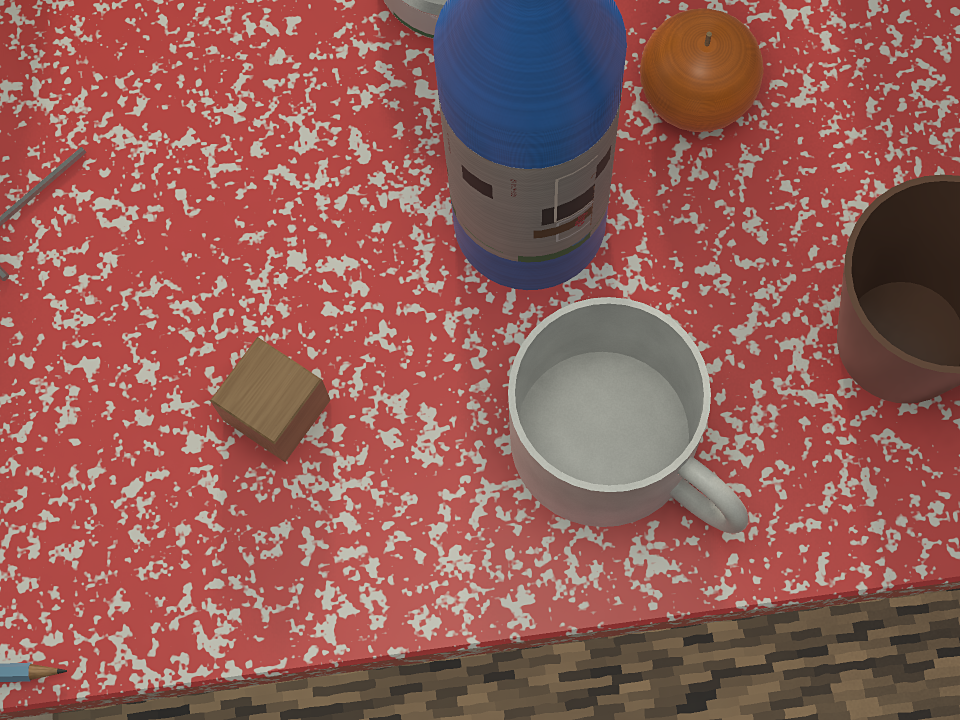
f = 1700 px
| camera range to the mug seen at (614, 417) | 31.9 inches |
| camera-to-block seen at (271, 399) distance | 30.8 inches |
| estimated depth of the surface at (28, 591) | 31.4 inches |
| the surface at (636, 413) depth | 31.9 inches |
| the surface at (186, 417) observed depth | 32.3 inches |
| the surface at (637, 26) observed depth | 34.4 inches |
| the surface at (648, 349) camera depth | 31.3 inches |
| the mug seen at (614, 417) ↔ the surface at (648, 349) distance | 1.5 inches |
